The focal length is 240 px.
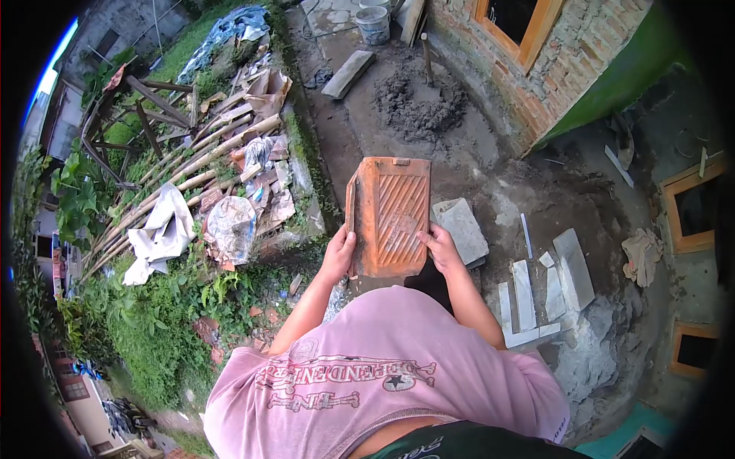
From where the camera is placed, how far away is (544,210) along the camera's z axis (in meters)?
1.411

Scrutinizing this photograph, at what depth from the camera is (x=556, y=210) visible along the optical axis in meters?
1.388

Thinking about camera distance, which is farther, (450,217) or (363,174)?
(450,217)

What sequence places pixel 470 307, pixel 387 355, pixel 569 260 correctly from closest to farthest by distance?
pixel 387 355
pixel 470 307
pixel 569 260

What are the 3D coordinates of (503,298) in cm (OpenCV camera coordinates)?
(89.0, 46.3, 139.0)

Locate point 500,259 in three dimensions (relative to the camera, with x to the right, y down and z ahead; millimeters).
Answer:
(857, 192, 1422)

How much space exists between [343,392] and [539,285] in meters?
1.638

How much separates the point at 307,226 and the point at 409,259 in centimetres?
90.7

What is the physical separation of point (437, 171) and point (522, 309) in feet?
3.732

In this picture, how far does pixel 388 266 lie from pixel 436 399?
392 millimetres

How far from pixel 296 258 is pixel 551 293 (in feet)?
6.008

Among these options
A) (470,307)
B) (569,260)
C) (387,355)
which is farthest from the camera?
(569,260)

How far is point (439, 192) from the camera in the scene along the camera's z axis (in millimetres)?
1550

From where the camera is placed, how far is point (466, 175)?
5.026ft

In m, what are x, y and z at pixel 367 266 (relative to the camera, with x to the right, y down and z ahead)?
(-0.014, 0.087, 0.579)

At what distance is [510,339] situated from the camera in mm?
1297

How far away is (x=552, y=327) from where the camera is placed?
4.417 ft

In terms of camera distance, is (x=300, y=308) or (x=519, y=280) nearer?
(x=300, y=308)

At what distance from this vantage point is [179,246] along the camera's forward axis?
132.7 centimetres

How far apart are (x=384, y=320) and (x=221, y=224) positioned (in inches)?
57.20

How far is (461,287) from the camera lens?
52.5 cm

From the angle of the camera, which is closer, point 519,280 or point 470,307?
point 470,307

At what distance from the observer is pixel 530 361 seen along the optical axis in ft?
0.821
